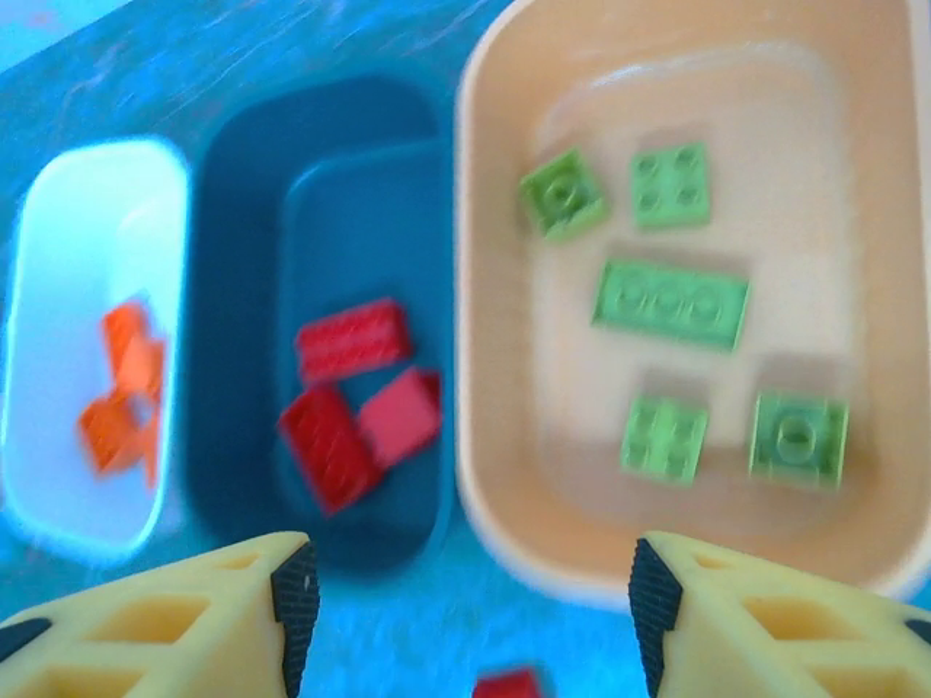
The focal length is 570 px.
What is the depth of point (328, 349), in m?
0.319
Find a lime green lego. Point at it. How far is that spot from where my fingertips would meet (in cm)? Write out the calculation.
Where the fingertips would meet: pixel (473, 558), depth ≈ 9.3 cm
Lime green lego: pixel (563, 199), depth ≈ 26.9 cm
Forward = object depth − fingertip depth = 26.9 − 9.3 = 17.6 cm
Right of the fingertips ≈ 4.3 cm
Down from the fingertips ≈ -10.3 cm
Total distance = √(forward² + right² + down²) = √(17.6² + 4.3² + (-10.3)²) = 20.8 cm
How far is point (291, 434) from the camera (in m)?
0.324
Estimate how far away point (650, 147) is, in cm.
26.9
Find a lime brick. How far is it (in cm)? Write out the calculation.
Position in the image: (800, 432)
Edge pixels: (794, 480), (804, 397)
Size in pixels = √((804 − 794)² + (480 − 397)²) = 84 px
True size ≈ 3.2 cm
Depth = focal length × true size ÷ size in pixels = 570 × 3.2 ÷ 84 = 21.7 cm
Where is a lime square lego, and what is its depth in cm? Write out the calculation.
Position in the image: (671, 192)
Edge pixels: (632, 189), (708, 182)
Size in pixels = √((708 − 632)² + (189 − 182)²) = 76 px
True size ≈ 3.1 cm
Depth = focal length × true size ÷ size in pixels = 570 × 3.1 ÷ 76 = 23.2 cm
